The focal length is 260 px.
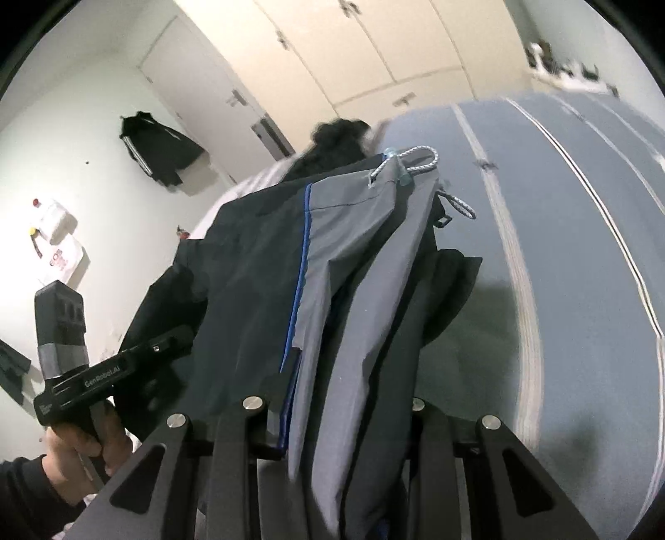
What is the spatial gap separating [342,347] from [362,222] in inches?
2.51

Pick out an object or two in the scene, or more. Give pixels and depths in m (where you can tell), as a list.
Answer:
- garment (353, 249): 0.119 m
- blue-grey cover (561, 249)
- white drawstring (416, 160): 0.133 m
- dark jacket (158, 146): 1.674 m

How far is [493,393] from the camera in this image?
0.610 feet

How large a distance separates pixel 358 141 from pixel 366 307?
656 mm

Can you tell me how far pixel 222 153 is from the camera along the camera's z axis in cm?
220.1

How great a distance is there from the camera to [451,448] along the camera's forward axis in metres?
0.058

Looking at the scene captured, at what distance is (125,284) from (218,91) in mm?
1850

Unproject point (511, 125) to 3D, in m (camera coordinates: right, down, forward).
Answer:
(0.405, -0.369, 0.386)

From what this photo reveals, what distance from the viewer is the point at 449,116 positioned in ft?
1.745

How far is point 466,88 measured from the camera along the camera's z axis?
2.903ft

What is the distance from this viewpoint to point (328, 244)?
130mm

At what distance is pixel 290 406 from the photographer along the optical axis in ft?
0.287

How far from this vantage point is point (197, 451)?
2.50 inches

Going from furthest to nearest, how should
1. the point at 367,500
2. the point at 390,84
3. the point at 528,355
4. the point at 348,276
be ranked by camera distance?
1. the point at 390,84
2. the point at 528,355
3. the point at 348,276
4. the point at 367,500

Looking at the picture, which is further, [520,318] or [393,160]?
[520,318]

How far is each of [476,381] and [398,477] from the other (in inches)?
7.09

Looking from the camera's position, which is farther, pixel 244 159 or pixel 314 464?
pixel 244 159

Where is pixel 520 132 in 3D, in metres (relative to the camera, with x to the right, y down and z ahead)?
(0.399, -0.332, 0.359)
